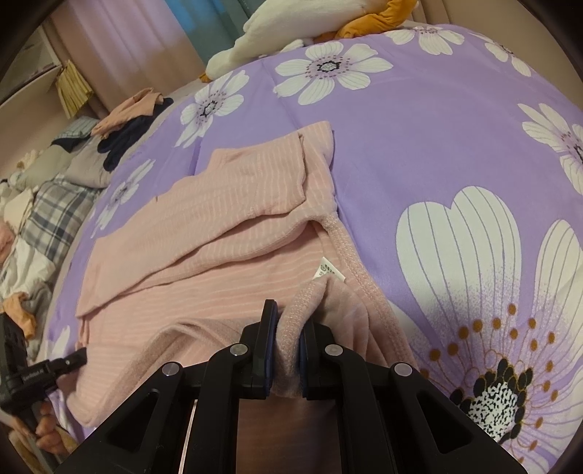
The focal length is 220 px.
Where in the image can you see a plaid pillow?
(54, 215)

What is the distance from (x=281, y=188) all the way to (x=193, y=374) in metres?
0.131

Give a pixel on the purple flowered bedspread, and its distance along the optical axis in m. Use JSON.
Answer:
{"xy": [437, 145], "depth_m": 0.146}

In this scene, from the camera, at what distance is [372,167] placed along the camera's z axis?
0.521 feet

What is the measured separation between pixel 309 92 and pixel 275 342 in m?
0.361

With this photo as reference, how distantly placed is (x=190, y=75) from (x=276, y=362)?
152.1cm

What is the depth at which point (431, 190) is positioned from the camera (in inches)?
4.98

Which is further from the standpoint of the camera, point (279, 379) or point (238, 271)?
point (238, 271)

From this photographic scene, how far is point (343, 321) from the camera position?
99 mm

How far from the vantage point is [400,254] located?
0.369 feet

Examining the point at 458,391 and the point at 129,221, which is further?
the point at 129,221

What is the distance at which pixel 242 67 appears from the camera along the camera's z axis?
1.380ft

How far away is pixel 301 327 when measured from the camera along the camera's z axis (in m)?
0.093

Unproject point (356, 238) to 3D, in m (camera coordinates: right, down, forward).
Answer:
(0.039, -0.007, 0.129)

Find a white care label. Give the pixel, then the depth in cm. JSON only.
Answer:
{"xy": [329, 268], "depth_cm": 11.9}

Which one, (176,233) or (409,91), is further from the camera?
(409,91)

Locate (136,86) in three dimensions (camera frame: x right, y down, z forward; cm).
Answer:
(-100.7, -106.7, 90.3)

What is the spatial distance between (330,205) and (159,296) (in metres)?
0.153

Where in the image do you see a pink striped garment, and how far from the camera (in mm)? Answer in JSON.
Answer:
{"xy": [204, 226], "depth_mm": 171}

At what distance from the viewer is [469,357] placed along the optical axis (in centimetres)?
6.9

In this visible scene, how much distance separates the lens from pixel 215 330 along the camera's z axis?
116 mm
